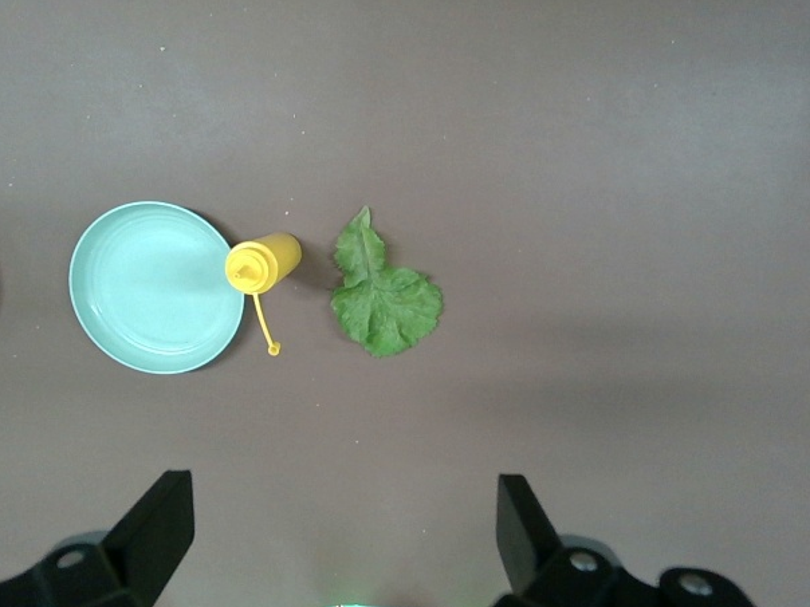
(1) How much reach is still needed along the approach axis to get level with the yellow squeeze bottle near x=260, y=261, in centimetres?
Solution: 29.4 cm
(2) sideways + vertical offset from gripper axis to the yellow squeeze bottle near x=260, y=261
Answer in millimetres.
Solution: 93 mm to the left; 57 mm up
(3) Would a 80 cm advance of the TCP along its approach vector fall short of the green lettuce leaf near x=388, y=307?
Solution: no
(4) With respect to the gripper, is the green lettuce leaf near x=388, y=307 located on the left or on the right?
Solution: right
